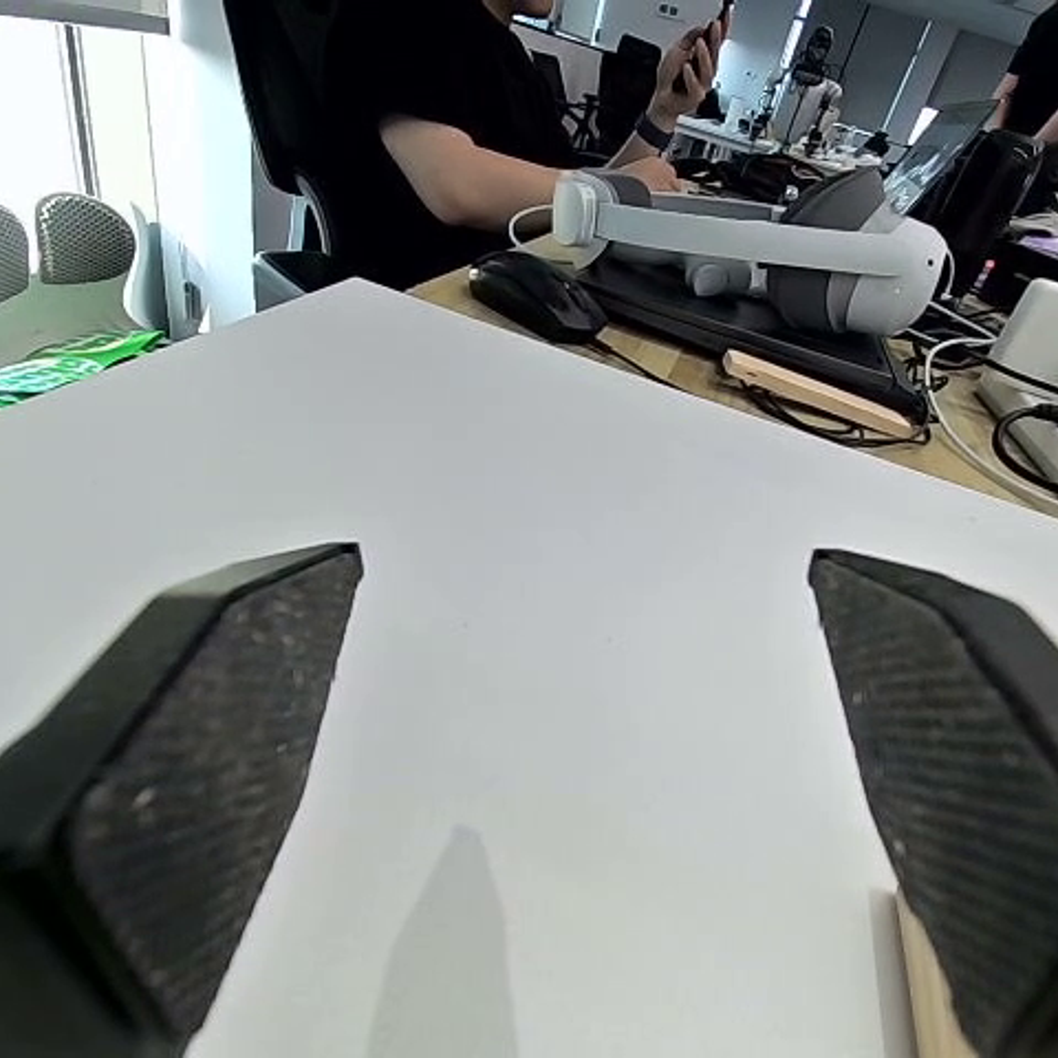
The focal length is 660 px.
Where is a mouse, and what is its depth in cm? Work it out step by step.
Pixel: (525, 287)
Edges: (477, 262), (600, 330)
Apparent span = sqrt((600 - 477)^2 + (330 - 262)^2) = 141 px
Real span ≈ 10.3 cm
Distance from the camera = focal length * real span / apparent span = 660 * 10.3 / 141 = 48.2 cm
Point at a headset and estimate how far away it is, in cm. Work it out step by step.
Pixel: (838, 263)
Edges: (591, 252), (946, 252)
Apparent span = 946 - 591 = 355 px
Real span ≈ 26.0 cm
Distance from the camera = focal length * real span / apparent span = 660 * 26.0 / 355 = 48.3 cm
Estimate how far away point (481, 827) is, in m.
0.157
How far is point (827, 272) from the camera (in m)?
0.474
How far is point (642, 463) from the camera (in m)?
0.325
